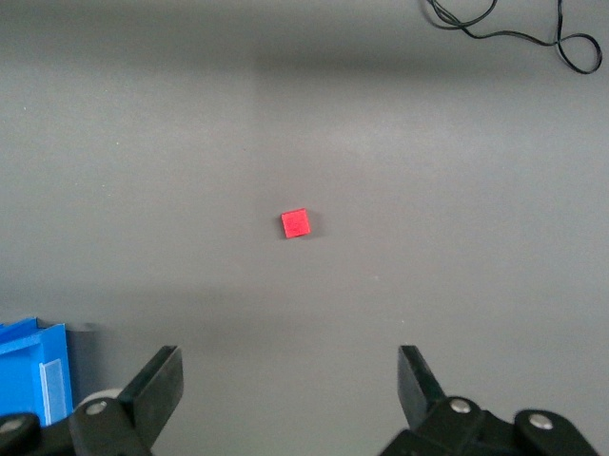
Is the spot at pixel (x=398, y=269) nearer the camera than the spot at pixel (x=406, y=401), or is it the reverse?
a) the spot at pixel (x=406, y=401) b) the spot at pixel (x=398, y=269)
a
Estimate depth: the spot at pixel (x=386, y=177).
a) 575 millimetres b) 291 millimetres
a
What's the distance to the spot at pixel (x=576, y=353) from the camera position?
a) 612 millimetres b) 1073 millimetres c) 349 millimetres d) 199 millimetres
a
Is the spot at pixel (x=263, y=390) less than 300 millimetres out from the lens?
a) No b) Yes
a
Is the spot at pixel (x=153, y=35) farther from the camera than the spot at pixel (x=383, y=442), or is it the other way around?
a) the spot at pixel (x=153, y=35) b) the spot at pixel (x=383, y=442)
b
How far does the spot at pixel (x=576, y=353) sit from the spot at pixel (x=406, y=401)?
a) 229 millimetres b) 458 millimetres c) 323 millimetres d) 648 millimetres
d
